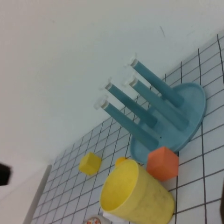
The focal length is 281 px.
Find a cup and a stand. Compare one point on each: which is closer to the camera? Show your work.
Cup: pixel (136, 196), depth ≈ 31.8 cm
Stand: pixel (189, 105), depth ≈ 45.6 cm
Comparison: 31.8 < 45.6
Answer: cup
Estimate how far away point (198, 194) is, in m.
0.340
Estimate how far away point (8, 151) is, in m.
0.856
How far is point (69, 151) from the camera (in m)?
0.761
